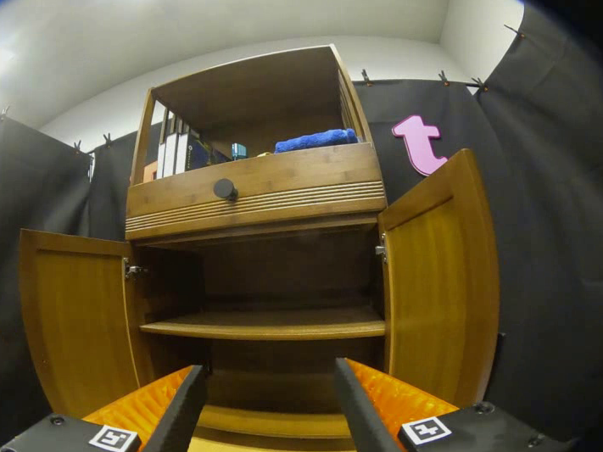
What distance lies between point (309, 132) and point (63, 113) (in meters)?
2.949

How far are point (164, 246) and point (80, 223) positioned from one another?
2.802 ft

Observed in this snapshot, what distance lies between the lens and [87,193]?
1.164 m

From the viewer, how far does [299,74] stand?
2.571 feet

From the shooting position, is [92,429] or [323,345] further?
[323,345]

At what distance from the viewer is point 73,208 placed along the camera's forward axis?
3.404 ft

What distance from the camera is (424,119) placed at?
0.948 m

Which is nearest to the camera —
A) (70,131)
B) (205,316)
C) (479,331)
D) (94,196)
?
(479,331)

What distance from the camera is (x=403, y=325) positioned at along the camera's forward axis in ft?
1.231

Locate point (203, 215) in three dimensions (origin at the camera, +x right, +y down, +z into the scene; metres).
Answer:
(-0.201, -0.026, 0.535)

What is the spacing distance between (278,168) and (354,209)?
6.93 inches

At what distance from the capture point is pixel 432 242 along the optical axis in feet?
0.893

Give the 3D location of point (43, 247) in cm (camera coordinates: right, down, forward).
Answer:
(-48.8, 3.1, 34.5)

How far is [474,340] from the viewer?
0.175 meters

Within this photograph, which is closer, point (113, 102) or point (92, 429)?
point (92, 429)

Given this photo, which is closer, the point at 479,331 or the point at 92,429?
the point at 92,429

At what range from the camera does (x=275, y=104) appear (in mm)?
942

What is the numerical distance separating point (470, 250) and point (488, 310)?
5.8 cm

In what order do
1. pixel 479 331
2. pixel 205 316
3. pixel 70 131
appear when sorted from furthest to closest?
pixel 70 131 → pixel 205 316 → pixel 479 331

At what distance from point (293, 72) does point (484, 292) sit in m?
0.890

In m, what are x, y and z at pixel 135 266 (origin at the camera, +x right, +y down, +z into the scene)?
(-0.404, 0.107, 0.568)

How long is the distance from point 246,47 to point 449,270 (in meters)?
2.592

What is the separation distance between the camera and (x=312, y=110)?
38.52 inches
